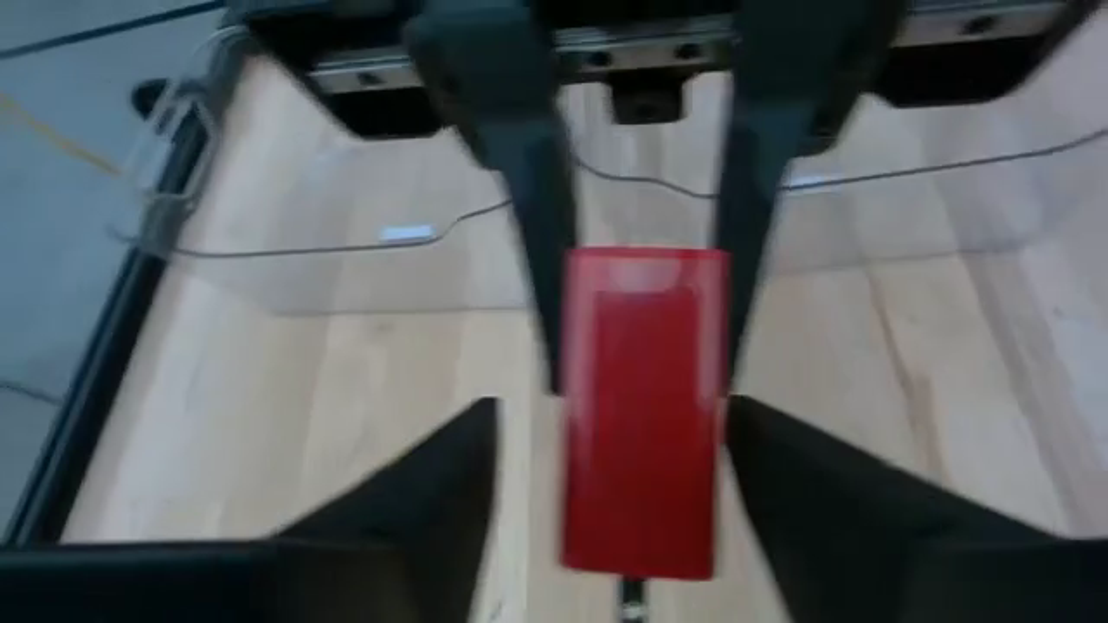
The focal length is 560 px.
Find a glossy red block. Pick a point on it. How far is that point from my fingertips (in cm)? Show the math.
Where the fingertips would meet: pixel (610, 414), depth ≈ 11.0 cm
Glossy red block: pixel (644, 321), depth ≈ 10.1 cm
Ahead = object depth - fingertip depth = 10.1 - 11.0 = -0.9 cm
Right of the fingertips ≈ 0.5 cm
Down from the fingertips ≈ -1.8 cm
Distance = sqrt(ahead^2 + right^2 + down^2) = sqrt((-0.9)^2 + 0.5^2 + (-1.8)^2) = 2.1 cm
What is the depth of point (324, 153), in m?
0.451
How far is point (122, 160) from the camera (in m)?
2.019
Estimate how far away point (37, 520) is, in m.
0.342
